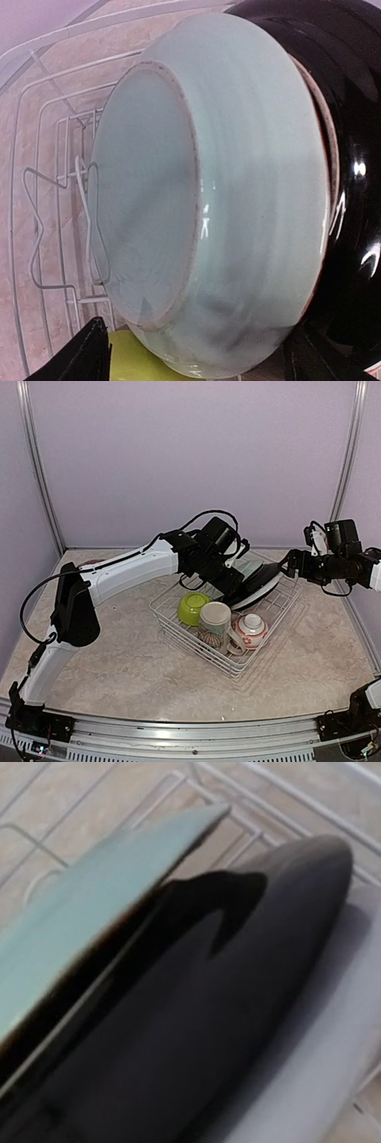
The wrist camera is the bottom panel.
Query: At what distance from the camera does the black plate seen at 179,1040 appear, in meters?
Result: 0.144 m
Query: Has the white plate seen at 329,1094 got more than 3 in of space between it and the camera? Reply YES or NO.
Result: YES
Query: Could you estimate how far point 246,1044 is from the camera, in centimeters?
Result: 13.9 cm
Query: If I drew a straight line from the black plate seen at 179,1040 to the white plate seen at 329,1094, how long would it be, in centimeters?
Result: 3.3 cm
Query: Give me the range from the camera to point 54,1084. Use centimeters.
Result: 15.3 cm
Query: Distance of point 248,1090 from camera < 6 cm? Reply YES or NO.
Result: NO
